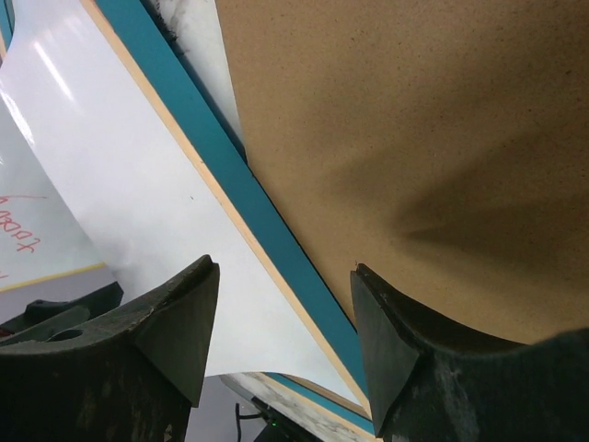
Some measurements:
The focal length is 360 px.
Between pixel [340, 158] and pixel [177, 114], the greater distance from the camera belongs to pixel [177, 114].
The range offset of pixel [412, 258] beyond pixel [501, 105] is 0.060 m.
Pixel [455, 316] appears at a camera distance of 0.159 m.
